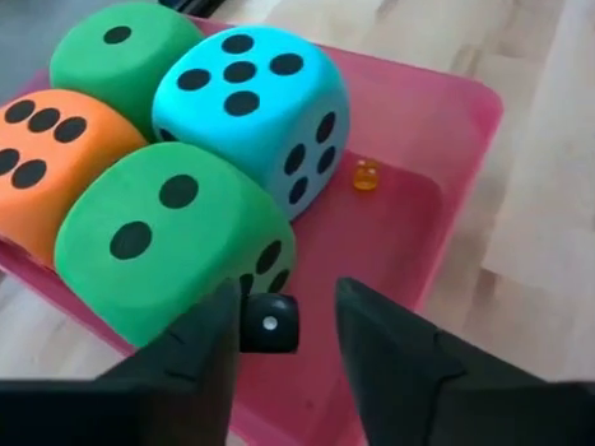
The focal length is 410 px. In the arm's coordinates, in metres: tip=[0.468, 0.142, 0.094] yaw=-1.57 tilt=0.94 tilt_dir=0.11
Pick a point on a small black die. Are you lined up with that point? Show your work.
Small black die: at (270, 325)
Spot straight below the gripper: (310, 383)
Error right in the image ~ -0.005 m
Error up in the image ~ -0.012 m (as if seen from straight overhead; perspective puts the point's pixel above the landing spot)
Image right, in the arm's axes = (cos(yaw), sin(yaw)) = (cos(-1.57), sin(-1.57)) = (0.001, -1.000)
Image up, in the arm's axes = (-sin(yaw), cos(yaw)) = (1.000, 0.001)
Move = error right * image right + error up * image up = -0.005 * (0.001, -1.000) + (-0.012) * (1.000, 0.001) = (-0.012, 0.005) m
New position = tip + move = (0.468, 0.142) + (-0.012, 0.005) = (0.456, 0.147) m
Distance to move = sqrt((-0.012)**2 + 0.005**2) = 0.013 m
Lined up (within 0.02 m)? 0.013 < 0.02, so yes
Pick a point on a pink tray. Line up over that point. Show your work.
Pink tray: at (454, 128)
Spot straight below the gripper: (310, 383)
Error right in the image ~ 0.085 m
Error up in the image ~ 0.112 m
Image right, in the arm's axes = (cos(yaw), sin(yaw)) = (cos(-1.57), sin(-1.57)) = (0.001, -1.000)
Image up, in the arm's axes = (-sin(yaw), cos(yaw)) = (1.000, 0.001)
Move = error right * image right + error up * image up = 0.085 * (0.001, -1.000) + 0.112 * (1.000, 0.001) = (0.112, -0.085) m
New position = tip + move = (0.468, 0.142) + (0.112, -0.085) = (0.580, 0.057) m
Distance to move = sqrt(0.112**2 + (-0.085)**2) = 0.141 m
Lined up before moving (within 0.02 m)? 0.141 >= 0.02, so no
